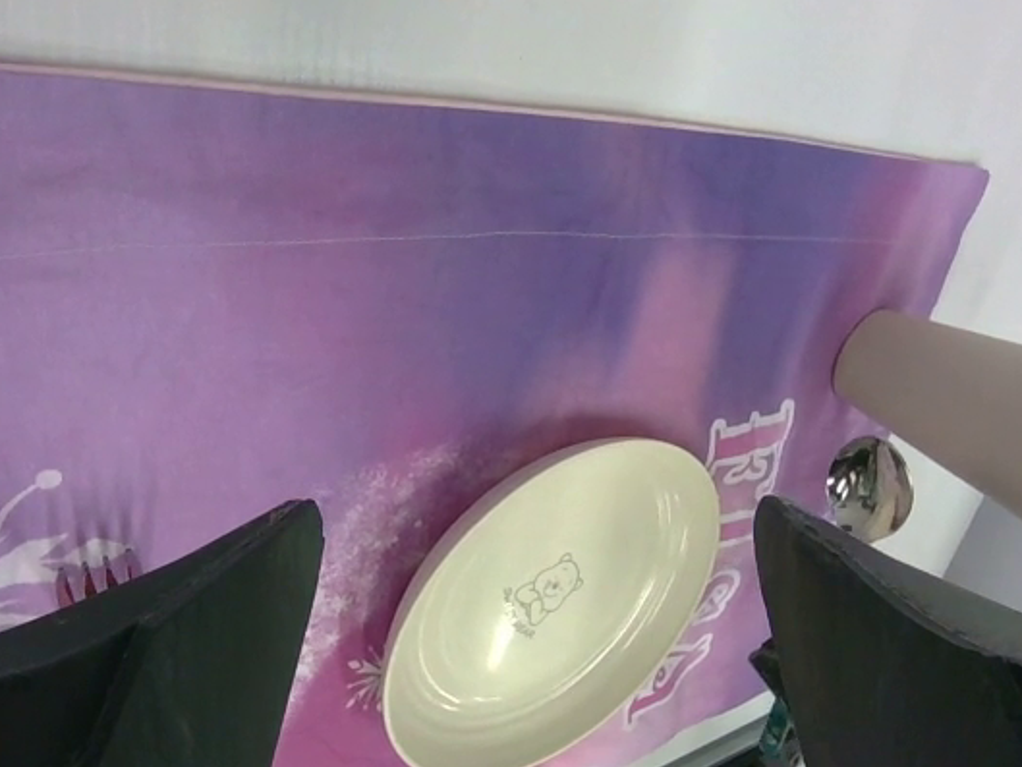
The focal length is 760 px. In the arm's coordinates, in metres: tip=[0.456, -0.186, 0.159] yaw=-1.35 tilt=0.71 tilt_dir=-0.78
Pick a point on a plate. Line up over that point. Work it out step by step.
Plate: pixel (551, 599)
Going straight down, the gripper lands at: (299, 314)
Offset right in the image ≈ 0.103 m
Offset up in the image ≈ -0.181 m
Image right, in the arm's axes = (cos(yaw), sin(yaw)) = (cos(-1.35), sin(-1.35)) = (0.219, -0.976)
Image up, in the arm's axes = (-sin(yaw), cos(yaw)) = (0.976, 0.219)
Move = offset right × image right + offset up × image up = 0.103 × (0.219, -0.976) + (-0.181) × (0.976, 0.219) = (-0.154, -0.140) m
New position = tip + move = (0.456, -0.186) + (-0.154, -0.140) = (0.302, -0.326) m
Distance to move = √((-0.154)² + (-0.140)²) = 0.208 m
Lined up to begin with (within 0.02 m)? 0.208 ≥ 0.02, so no
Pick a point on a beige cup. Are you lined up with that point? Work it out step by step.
Beige cup: pixel (1015, 416)
Going straight down, the gripper lands at: (299, 314)
Offset right in the image ≈ 0.304 m
Offset up in the image ≈ -0.092 m
Image right, in the arm's axes = (cos(yaw), sin(yaw)) = (cos(-1.35), sin(-1.35)) = (0.219, -0.976)
Image up, in the arm's axes = (-sin(yaw), cos(yaw)) = (0.976, 0.219)
Move = offset right × image right + offset up × image up = 0.304 × (0.219, -0.976) + (-0.092) × (0.976, 0.219) = (-0.023, -0.317) m
New position = tip + move = (0.456, -0.186) + (-0.023, -0.317) = (0.433, -0.503) m
Distance to move = √((-0.023)² + (-0.317)²) = 0.318 m
Lined up (within 0.02 m)? 0.318 ≥ 0.02, so no
